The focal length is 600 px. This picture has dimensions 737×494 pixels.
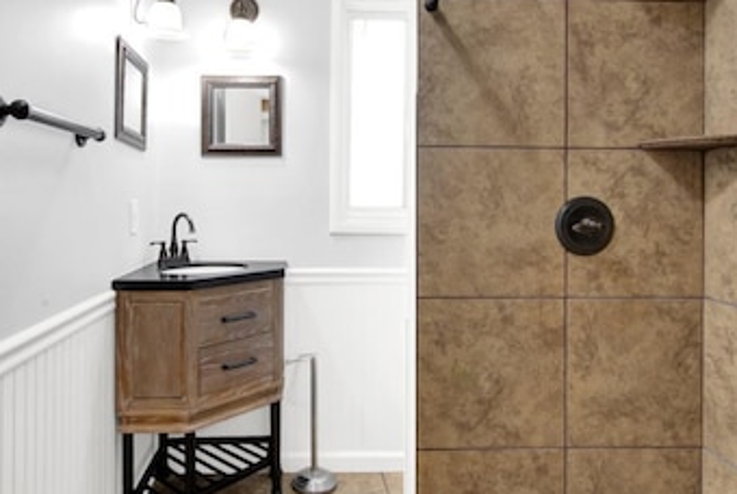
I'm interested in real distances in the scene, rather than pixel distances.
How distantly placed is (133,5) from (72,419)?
4.89 feet

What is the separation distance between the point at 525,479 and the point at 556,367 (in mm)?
324

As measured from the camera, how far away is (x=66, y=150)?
5.12ft

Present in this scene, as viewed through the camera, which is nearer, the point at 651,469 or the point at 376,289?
the point at 651,469

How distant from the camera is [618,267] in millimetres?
1751

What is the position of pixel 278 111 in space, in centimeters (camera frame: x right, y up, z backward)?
(-41, 62, -263)

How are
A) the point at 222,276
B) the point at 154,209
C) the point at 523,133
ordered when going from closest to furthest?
the point at 523,133 → the point at 222,276 → the point at 154,209

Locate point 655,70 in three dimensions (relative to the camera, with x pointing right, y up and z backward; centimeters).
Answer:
(79, 50, -171)

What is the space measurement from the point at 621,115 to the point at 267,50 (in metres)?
1.56

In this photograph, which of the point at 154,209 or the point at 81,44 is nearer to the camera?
the point at 81,44

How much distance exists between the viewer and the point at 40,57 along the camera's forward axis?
1367mm

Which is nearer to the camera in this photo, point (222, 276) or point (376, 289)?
point (222, 276)

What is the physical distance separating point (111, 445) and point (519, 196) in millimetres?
1544

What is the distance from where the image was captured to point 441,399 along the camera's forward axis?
68.1 inches

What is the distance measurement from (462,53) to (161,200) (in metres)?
1.57

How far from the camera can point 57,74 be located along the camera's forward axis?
148 cm

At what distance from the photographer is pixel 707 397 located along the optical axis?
1.78 meters

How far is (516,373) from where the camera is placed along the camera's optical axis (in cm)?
175

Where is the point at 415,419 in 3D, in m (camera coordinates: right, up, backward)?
(0.12, -0.47, -1.73)

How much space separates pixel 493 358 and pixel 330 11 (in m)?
1.72

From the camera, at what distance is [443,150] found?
168 centimetres

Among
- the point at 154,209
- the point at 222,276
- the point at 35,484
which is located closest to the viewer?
the point at 35,484

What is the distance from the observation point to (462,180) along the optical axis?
1.69 metres
